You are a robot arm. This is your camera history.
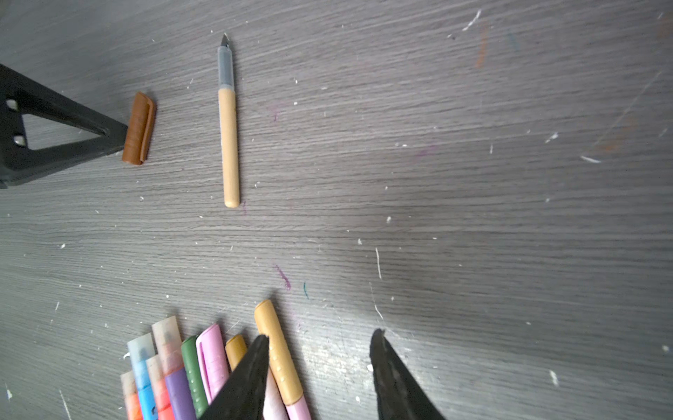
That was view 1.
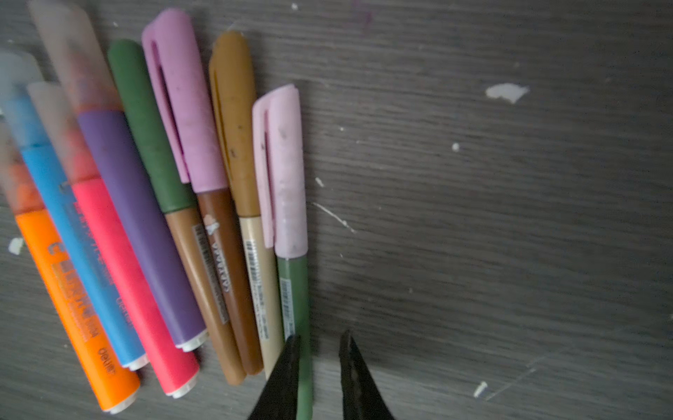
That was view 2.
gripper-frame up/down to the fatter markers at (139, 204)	up by 2 inches
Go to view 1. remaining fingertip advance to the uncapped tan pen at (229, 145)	4 inches
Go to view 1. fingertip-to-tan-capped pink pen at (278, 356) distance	1 inch
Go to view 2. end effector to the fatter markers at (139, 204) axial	1 inch
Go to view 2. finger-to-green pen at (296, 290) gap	1 inch
